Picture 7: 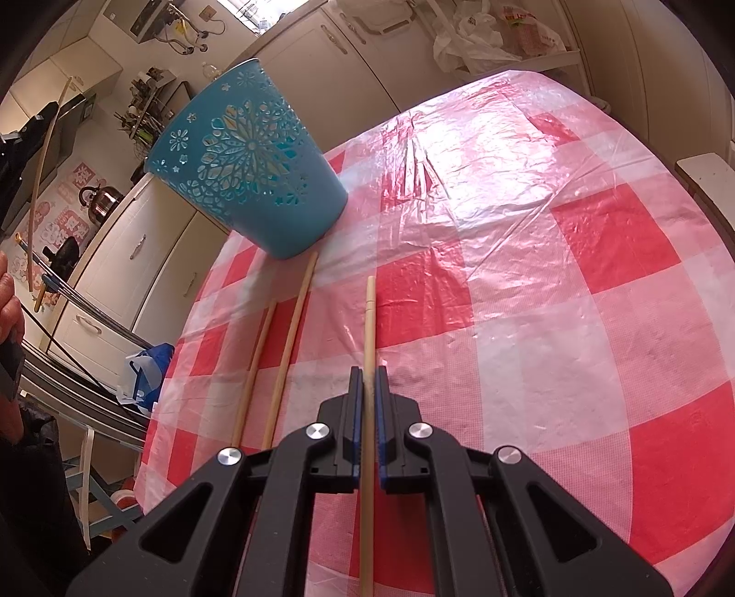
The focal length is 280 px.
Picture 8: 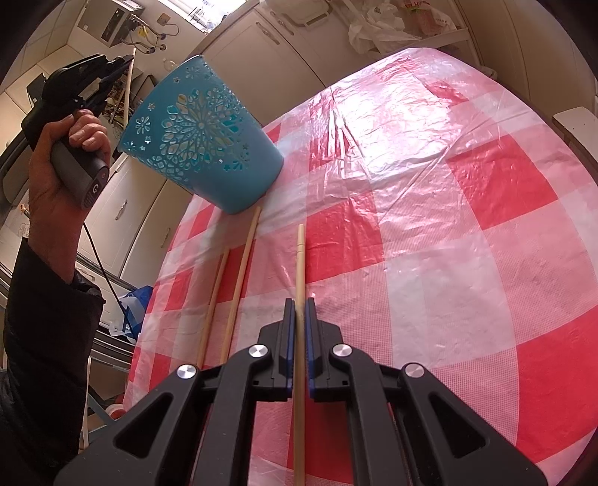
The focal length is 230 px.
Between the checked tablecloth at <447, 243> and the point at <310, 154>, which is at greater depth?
point at <310, 154>
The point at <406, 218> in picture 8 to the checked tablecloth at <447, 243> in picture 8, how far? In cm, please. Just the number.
3.0
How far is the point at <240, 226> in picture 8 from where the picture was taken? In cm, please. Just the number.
23.5
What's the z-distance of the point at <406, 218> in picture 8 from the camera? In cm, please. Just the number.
11.9
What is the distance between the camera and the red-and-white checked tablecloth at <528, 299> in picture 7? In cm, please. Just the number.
10.8
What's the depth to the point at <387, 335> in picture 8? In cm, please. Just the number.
9.5
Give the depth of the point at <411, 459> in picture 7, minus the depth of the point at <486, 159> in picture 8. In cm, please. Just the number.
-2.4
